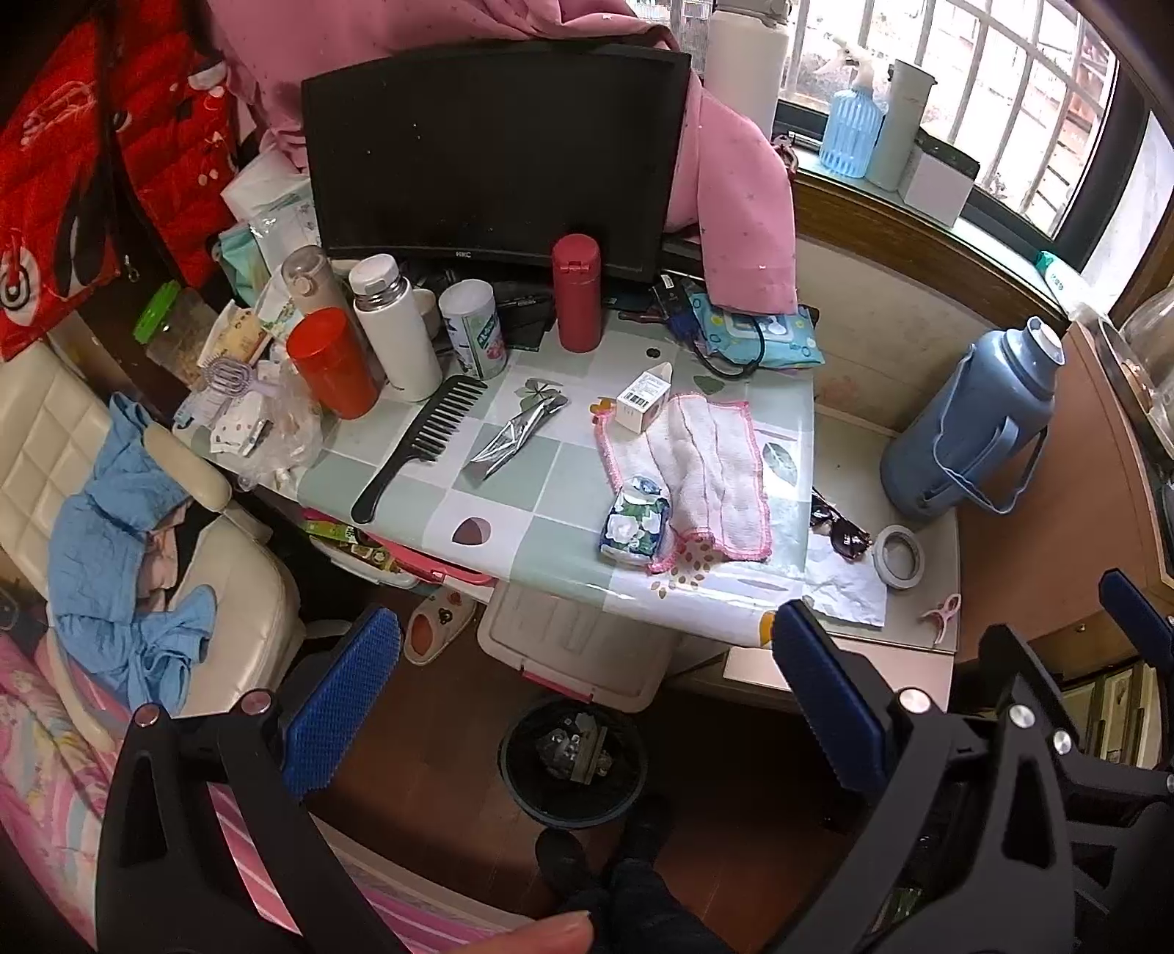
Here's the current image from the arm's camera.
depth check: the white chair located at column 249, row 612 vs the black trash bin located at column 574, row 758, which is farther The black trash bin is deeper.
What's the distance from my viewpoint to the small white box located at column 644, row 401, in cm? Depth: 49.9 cm.
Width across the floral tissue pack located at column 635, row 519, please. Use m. Just about 0.062 m.
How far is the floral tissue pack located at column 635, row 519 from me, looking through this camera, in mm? Close to 448 mm.
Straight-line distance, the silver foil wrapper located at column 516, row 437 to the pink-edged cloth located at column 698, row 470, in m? About 0.208 m, straight-line.
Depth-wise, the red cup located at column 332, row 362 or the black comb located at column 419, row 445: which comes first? That's the red cup.
